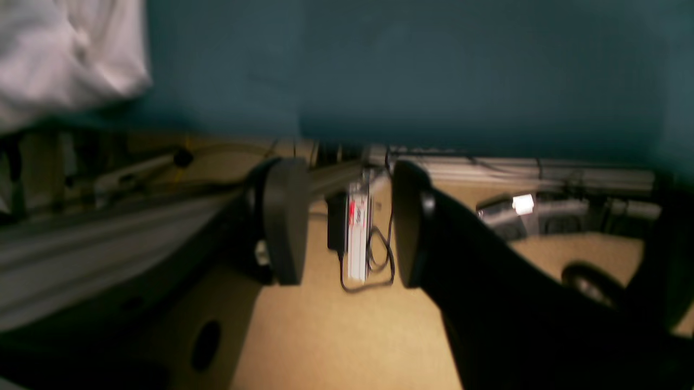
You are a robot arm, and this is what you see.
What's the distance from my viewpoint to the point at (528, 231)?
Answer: 76 cm
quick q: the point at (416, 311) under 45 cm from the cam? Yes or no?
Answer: No
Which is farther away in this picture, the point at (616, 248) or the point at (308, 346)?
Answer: The point at (308, 346)
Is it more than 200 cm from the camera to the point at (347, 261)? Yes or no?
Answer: No
